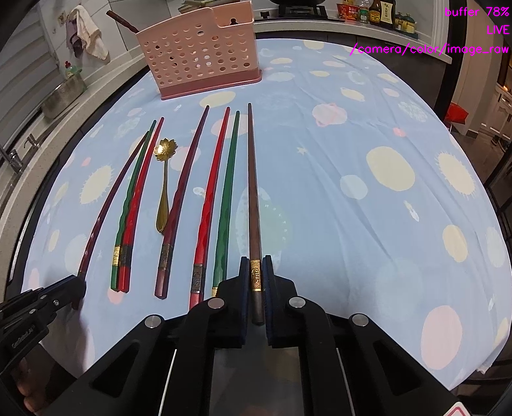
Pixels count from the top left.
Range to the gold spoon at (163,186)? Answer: ~7 inches.
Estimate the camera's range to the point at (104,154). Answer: ~9 inches.
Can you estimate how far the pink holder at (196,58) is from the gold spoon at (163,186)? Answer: ~9 inches.
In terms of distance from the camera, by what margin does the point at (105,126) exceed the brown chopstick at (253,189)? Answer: ~5 inches.
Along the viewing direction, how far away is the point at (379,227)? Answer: ~5 inches.
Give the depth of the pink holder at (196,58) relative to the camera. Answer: ~10 inches.
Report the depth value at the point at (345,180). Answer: ~6 inches.
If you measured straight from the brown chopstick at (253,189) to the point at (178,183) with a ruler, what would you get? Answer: ~3 inches.
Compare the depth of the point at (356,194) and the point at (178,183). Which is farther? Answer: The point at (178,183).
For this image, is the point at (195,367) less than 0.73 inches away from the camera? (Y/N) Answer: N.
